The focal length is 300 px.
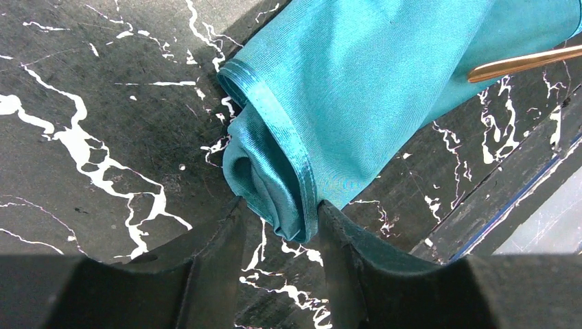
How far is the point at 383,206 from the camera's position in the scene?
0.737ft

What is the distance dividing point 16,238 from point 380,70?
18.6 centimetres

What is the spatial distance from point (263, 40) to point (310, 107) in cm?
3.5

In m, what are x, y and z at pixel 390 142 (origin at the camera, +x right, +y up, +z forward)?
(0.058, 0.014, 0.166)

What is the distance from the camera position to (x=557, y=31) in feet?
0.617

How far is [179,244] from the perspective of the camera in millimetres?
87

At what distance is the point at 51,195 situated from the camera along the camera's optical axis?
129 millimetres

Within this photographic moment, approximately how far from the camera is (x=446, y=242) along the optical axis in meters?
0.289

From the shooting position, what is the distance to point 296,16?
124mm

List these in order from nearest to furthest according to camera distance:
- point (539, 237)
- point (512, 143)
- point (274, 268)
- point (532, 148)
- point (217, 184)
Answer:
1. point (217, 184)
2. point (274, 268)
3. point (512, 143)
4. point (532, 148)
5. point (539, 237)

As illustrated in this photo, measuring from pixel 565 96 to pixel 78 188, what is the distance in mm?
377

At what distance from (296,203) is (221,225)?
0.151 feet

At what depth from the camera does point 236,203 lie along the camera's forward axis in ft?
0.428

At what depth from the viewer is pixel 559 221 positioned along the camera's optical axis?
0.390 metres

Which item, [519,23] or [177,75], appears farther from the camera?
[519,23]

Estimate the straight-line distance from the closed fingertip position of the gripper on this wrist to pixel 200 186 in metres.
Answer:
0.044

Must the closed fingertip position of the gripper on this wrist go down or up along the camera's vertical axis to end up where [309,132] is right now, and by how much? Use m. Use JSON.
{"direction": "up", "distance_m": 0.034}

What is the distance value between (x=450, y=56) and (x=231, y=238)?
147 mm

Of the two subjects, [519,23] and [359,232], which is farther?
[519,23]

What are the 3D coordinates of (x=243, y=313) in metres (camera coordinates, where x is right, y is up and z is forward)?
(-0.030, -0.105, 0.211)

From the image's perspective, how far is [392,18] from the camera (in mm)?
142

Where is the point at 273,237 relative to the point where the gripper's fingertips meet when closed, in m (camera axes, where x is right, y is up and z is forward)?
(-0.005, -0.028, 0.043)

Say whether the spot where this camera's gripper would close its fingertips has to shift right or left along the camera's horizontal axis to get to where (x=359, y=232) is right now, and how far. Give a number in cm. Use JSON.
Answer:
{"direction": "right", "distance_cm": 2.7}

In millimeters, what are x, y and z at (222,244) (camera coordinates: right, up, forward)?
(-19, -23, 90)

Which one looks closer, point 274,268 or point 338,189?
point 338,189

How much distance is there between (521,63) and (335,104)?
0.120m

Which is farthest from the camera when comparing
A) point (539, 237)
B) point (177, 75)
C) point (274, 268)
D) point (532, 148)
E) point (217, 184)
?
point (539, 237)
